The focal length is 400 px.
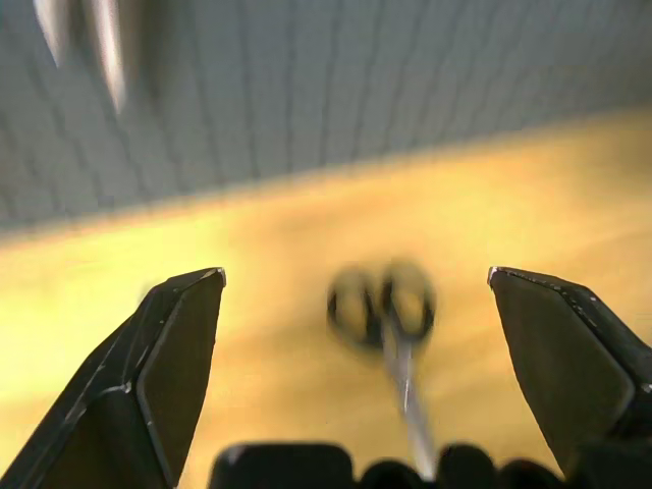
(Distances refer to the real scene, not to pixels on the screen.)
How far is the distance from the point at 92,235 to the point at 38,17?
5.82 inches

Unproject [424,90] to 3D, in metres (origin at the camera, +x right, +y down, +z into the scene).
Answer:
(0.064, -0.103, 0.261)

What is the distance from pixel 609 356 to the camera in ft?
0.214

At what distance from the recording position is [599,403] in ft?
0.219

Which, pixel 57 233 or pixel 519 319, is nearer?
pixel 519 319

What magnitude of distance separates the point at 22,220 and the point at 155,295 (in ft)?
0.801

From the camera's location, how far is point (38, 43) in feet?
0.569

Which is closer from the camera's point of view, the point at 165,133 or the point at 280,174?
the point at 165,133

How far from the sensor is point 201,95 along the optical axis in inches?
8.65

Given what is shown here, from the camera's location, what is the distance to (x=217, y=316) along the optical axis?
0.100m

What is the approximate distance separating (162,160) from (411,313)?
18.2cm

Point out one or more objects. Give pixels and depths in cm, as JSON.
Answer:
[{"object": "scissors", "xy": [393, 316], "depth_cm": 24.9}]

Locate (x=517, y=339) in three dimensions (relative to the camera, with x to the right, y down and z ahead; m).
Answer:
(0.045, 0.022, 0.094)

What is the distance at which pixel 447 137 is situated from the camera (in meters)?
0.306

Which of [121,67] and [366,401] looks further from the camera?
[366,401]

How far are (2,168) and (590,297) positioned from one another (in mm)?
282

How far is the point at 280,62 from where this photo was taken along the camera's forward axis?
21.7 cm

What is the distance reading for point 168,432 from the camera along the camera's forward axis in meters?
0.069
